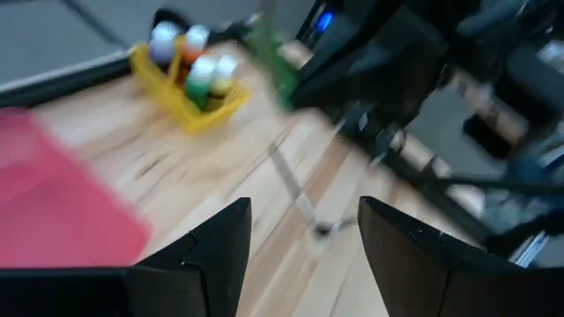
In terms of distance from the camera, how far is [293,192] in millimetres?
458

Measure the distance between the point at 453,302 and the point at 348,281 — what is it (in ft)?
1.25

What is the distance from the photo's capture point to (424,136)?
271.6cm

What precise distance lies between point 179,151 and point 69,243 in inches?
6.66

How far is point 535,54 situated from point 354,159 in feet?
1.52

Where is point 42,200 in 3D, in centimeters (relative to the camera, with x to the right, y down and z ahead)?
(-25.2, 4.1, 29.4)

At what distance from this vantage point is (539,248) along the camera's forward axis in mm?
531

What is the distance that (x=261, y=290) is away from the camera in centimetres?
34.3

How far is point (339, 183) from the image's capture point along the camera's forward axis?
0.52m

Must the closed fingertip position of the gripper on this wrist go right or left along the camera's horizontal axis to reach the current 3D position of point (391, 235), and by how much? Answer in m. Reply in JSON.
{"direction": "right", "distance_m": 0.021}

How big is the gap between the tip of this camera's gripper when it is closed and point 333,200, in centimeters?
38.8

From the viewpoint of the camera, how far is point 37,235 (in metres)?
0.28

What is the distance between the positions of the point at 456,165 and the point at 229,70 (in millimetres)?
2847

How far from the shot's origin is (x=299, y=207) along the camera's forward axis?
0.45m

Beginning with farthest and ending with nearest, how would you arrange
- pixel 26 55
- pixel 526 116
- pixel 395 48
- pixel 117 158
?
pixel 26 55, pixel 117 158, pixel 395 48, pixel 526 116

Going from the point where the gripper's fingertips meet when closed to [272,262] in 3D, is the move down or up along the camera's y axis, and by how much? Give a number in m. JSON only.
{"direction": "down", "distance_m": 0.113}

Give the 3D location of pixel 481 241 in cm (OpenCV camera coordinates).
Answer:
(42.3, 17.2, 60.4)

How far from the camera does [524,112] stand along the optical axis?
0.407 ft

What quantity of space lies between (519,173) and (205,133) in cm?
215.8

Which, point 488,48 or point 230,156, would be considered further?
point 230,156

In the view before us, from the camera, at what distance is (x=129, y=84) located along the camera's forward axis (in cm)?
43.5

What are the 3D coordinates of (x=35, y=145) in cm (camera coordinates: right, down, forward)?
(-25.4, -1.6, 28.8)

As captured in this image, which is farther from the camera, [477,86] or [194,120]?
[194,120]

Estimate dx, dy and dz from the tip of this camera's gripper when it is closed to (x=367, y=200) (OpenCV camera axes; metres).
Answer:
(0.020, -0.005, -0.008)

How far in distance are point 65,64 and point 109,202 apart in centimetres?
156.4

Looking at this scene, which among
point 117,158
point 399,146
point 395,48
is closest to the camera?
point 395,48

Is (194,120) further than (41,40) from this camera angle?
No
